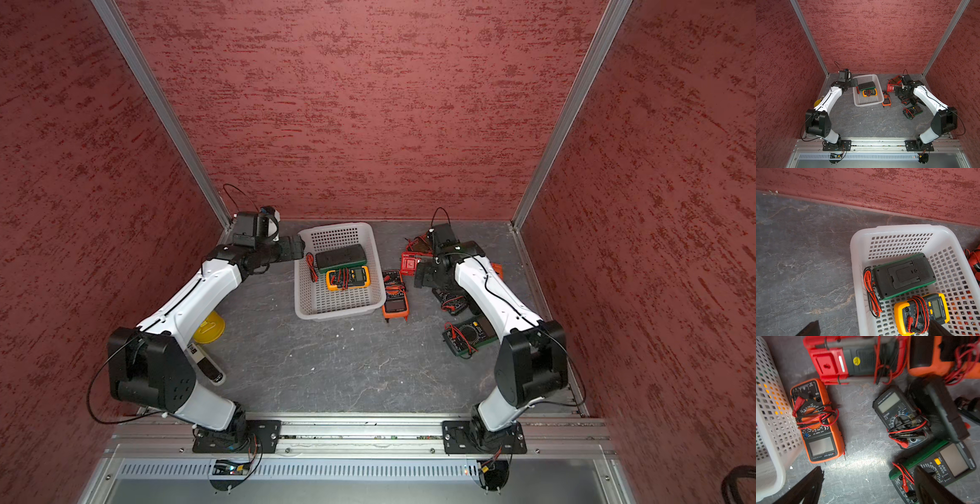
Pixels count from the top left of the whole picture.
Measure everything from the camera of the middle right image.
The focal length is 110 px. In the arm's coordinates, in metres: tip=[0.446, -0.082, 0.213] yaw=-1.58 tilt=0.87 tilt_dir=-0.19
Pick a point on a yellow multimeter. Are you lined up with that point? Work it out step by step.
Yellow multimeter: at (920, 317)
Spot straight below the gripper: (860, 319)
Gap right in the picture ≈ 0.136 m
Gap up in the picture ≈ -0.002 m
Picture right, in the arm's axes = (cos(yaw), sin(yaw)) = (cos(-1.58), sin(-1.58)) = (-0.009, -1.000)
Picture up, in the arm's axes = (-sin(yaw), cos(yaw)) = (1.000, -0.009)
Move = gap right × picture right + gap up × picture up = 0.136 × (-0.009, -1.000) + (-0.002) × (1.000, -0.009) = (-0.003, -0.136) m
New position = tip + move = (0.446, -0.082) + (-0.003, -0.136) = (0.443, -0.218) m
Length of the move = √((-0.003)² + (-0.136)²) = 0.136 m
Lined up (within 0.02 m)? 0.136 ≥ 0.02, so no
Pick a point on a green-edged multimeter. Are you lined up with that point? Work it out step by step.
Green-edged multimeter: at (904, 275)
Spot straight below the gripper: (860, 319)
Gap right in the picture ≈ 0.114 m
Gap up in the picture ≈ 0.089 m
Picture right, in the arm's axes = (cos(yaw), sin(yaw)) = (cos(-1.58), sin(-1.58)) = (-0.009, -1.000)
Picture up, in the arm's axes = (-sin(yaw), cos(yaw)) = (1.000, -0.009)
Move = gap right × picture right + gap up × picture up = 0.114 × (-0.009, -1.000) + 0.089 × (1.000, -0.009) = (0.088, -0.115) m
New position = tip + move = (0.446, -0.082) + (0.088, -0.115) = (0.534, -0.197) m
Length of the move = √(0.088² + (-0.115)²) = 0.145 m
Lined up (within 0.02 m)? 0.145 ≥ 0.02, so no
